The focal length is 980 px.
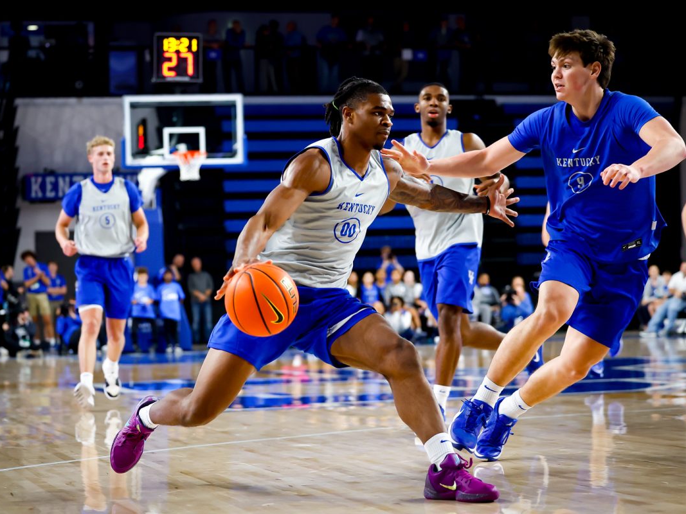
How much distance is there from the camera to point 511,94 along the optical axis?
19376 mm

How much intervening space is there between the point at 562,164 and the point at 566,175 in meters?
0.06

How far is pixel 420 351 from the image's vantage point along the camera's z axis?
1417 cm

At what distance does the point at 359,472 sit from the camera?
4.62m

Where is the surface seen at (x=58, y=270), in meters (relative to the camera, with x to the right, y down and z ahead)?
(-5.80, 0.27, 19.92)

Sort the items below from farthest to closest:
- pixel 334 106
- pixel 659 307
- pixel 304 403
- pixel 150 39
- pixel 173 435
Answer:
1. pixel 150 39
2. pixel 659 307
3. pixel 304 403
4. pixel 173 435
5. pixel 334 106

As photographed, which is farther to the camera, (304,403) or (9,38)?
(9,38)

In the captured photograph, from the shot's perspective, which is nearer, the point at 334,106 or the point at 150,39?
the point at 334,106

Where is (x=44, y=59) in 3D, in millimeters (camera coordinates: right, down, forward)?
(-5695, -3766, 18618)

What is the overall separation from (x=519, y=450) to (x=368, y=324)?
1.50 metres

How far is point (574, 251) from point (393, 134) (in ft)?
48.1

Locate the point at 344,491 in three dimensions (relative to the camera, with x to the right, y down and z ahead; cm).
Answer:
(1, 101, 419)

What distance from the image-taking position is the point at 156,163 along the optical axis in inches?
596

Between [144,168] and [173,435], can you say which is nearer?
[173,435]

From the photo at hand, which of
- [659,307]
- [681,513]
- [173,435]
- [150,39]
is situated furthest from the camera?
[150,39]

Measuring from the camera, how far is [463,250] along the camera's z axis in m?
6.42

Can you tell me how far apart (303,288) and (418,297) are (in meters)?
12.1

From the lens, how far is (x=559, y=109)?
15.7ft

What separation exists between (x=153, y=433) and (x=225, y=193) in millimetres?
13471

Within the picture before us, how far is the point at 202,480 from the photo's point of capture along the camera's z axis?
14.8ft

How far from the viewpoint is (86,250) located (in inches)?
314

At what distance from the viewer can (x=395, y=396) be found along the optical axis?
4026mm

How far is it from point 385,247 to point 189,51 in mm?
4690
